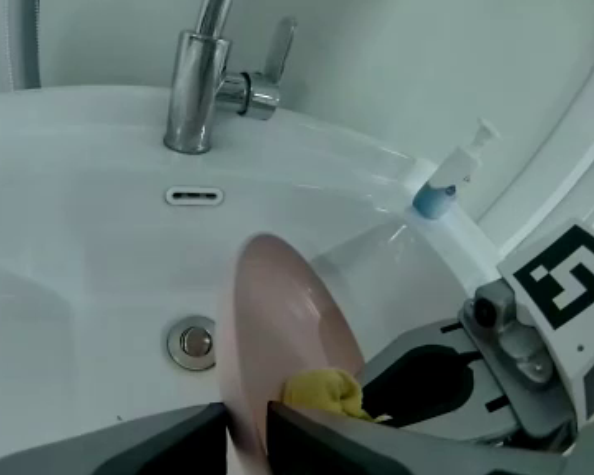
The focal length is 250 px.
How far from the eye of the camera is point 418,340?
165 mm

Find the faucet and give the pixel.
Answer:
(207, 37)

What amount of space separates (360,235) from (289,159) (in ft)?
0.469

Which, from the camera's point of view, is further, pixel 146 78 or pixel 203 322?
pixel 146 78

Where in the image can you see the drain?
(193,340)

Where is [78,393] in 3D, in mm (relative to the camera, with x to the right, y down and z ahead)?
(-194, 138, 142)

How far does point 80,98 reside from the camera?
0.180 meters

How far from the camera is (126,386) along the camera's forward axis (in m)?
0.171

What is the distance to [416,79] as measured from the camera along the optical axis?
50.2 centimetres

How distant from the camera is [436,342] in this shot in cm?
15.5

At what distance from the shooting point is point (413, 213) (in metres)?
0.387

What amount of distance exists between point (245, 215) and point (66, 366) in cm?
23.7

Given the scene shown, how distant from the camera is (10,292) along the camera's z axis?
148 millimetres

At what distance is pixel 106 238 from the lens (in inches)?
7.59

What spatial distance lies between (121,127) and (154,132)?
3.5 cm

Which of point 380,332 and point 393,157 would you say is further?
point 393,157

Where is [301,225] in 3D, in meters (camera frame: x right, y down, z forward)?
(0.005, -0.015, 0.298)

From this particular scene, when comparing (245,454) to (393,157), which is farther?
(393,157)

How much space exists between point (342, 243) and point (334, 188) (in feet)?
0.278
